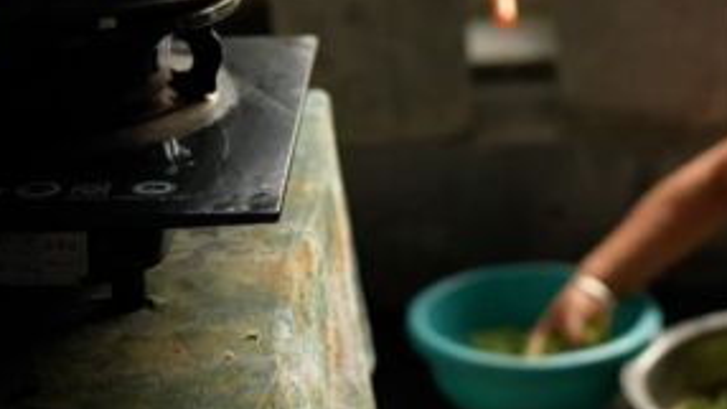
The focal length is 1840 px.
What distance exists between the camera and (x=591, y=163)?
3.33 metres

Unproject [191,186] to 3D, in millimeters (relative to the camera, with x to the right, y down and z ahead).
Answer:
(-147, -16, 1606)

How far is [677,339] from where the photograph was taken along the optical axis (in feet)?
9.03

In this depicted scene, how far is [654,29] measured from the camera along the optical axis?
321cm

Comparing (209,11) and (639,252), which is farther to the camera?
(639,252)

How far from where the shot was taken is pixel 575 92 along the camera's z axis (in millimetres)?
3266

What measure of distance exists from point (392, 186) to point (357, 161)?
0.08m

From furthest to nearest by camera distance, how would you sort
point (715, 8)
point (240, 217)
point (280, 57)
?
1. point (715, 8)
2. point (280, 57)
3. point (240, 217)

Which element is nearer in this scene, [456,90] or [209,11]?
[209,11]

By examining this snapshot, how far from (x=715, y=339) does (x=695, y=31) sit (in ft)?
2.15

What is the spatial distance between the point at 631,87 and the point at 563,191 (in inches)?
9.6

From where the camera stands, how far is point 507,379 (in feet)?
9.26

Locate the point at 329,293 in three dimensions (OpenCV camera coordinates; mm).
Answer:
(-38, 99, 2066)

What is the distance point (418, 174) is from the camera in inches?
132

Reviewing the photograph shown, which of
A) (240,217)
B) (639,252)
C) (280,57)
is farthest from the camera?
(639,252)

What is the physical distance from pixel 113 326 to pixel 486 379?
1.20 m

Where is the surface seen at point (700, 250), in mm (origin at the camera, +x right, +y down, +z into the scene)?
(618, 85, 3355)

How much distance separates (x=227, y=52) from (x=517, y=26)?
1521 millimetres

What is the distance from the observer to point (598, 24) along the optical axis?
322cm

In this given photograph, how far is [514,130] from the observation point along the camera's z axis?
3.31 m

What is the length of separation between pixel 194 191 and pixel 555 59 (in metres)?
1.79

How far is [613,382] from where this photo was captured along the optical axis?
2877 mm

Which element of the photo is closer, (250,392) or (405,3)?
(250,392)
